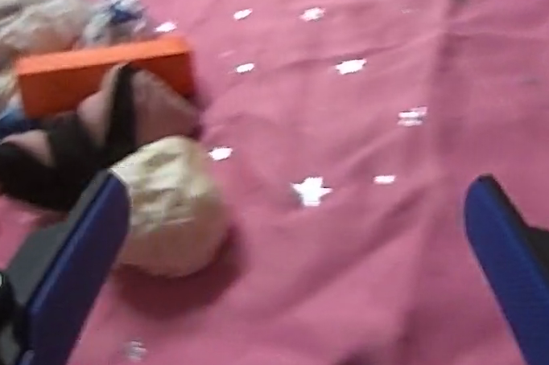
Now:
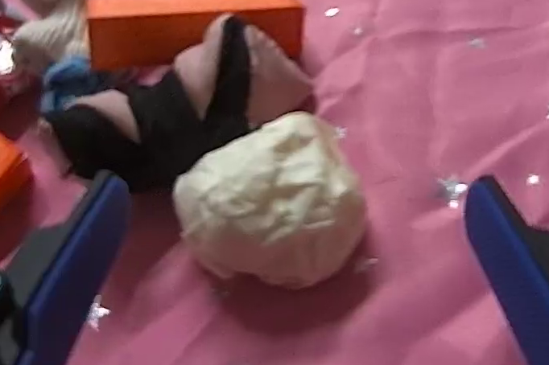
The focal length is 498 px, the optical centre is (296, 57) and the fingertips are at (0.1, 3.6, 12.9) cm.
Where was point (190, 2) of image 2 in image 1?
[99, 56]
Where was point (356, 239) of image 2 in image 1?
[220, 235]
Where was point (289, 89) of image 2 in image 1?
[174, 119]
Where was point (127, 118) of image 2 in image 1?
[43, 150]
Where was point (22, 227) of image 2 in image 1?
out of view
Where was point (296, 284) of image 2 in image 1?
[172, 273]
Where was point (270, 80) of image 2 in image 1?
[155, 113]
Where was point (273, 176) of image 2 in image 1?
[141, 184]
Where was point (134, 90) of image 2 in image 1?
[51, 128]
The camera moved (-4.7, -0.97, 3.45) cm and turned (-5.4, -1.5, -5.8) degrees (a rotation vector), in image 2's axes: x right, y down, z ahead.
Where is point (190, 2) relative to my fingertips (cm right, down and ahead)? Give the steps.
Match in image 1: (99, 56)
Lens distortion: too large to triangulate
Depth by eye ≈ 20.0 cm
Right of the camera = (x - centre x) × depth / focal length = (190 - 296) × 20.0 / 498 = -4.3 cm
Down from the camera = (y - centre y) × depth / focal length = (2 - 57) × 20.0 / 498 = -2.2 cm
From the fingertips = (right, down, depth) - fingertips = (-4.3, -2.2, 20.0) - (0.1, 3.6, 12.9) = (-4.4, -5.8, 7.1) cm
Between the fingers? no
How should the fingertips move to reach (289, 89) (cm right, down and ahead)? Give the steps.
Match in image 1: (174, 119)
Lens distortion: small
With the camera's turn undone = (174, 119) rotated by (5.4, 1.5, 5.8) degrees = (185, 60)
Disparity in x = 185 - 289 = -104 px
Pixels from centre = 185 - 296 = -111 px
Depth = (focal length × move right - pixels from centre × move ahead) / disparity = (498 × (-4.7) - (-111) × 3.45) / (-104) = (-2340.6 - (-382.95)) / (-104) = -1957.65 / (-104) = 18.8 cm
Right of the camera = (x - centre x) × depth / focal length = (289 - 296) × 18.8 / 498 = -0.3 cm
Down from the camera = (y - centre y) × depth / focal length = (89 - 57) × 18.8 / 498 = 1.2 cm
From the fingertips = (right, down, depth) - fingertips = (-0.3, 1.2, 18.8) - (0.1, 3.6, 12.9) = (-0.4, -2.4, 5.9) cm
Between the fingers? no
